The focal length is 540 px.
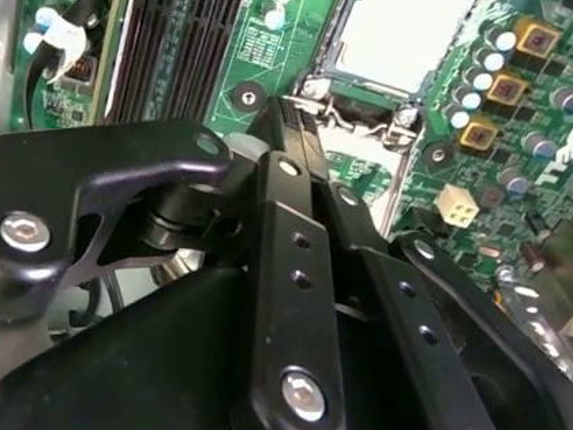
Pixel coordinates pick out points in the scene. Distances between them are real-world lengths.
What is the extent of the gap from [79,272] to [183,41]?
103 millimetres

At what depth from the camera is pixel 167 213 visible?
0.108 meters

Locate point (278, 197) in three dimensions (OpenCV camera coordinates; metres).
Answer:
(-0.002, -0.004, 0.108)

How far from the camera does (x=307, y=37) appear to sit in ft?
0.590

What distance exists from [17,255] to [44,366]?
0.015m

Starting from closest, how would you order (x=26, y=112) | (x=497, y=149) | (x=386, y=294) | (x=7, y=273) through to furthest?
1. (x=7, y=273)
2. (x=386, y=294)
3. (x=26, y=112)
4. (x=497, y=149)

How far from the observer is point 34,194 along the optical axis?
0.075 m

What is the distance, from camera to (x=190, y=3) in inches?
6.54

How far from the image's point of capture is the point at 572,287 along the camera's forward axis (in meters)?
0.221

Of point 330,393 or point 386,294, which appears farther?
point 386,294

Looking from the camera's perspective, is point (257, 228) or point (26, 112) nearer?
point (257, 228)

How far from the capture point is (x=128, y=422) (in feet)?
0.195

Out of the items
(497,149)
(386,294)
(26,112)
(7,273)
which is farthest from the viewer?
(497,149)

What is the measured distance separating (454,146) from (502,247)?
0.059 metres

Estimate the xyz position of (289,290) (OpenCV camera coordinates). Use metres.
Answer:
(0.000, 0.011, 0.082)

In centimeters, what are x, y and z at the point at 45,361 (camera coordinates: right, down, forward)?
(-2.7, 1.7, 6.1)

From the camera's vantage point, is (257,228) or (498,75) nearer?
(257,228)

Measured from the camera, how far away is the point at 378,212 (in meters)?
0.225

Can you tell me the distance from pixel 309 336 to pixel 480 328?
0.050 m

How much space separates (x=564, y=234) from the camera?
231 millimetres

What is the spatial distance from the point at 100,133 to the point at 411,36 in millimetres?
118

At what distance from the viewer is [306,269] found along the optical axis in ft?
0.292

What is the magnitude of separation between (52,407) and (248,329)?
2.7cm
